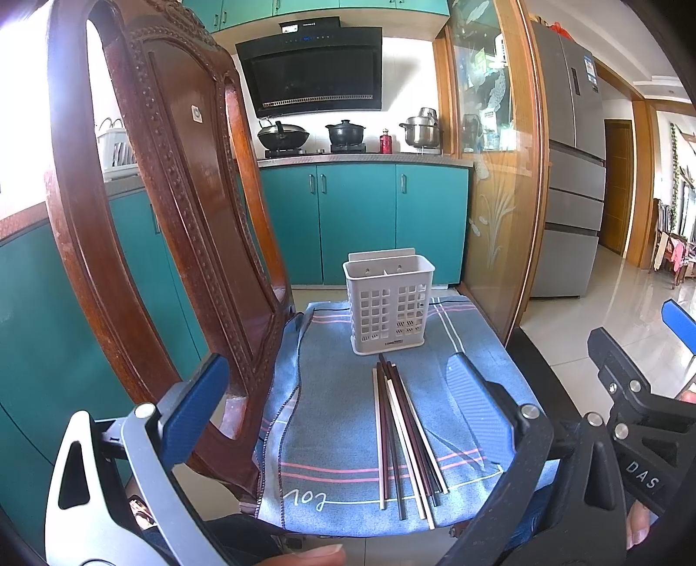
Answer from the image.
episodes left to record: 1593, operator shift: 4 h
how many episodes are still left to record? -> There are 1593 episodes left to record.
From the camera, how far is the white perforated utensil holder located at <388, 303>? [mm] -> 422 millimetres.
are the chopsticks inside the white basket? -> No
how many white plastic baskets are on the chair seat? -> There is one white basket on the seat.
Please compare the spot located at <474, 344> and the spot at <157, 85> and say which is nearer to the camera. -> The spot at <157, 85>.
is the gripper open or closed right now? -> Open
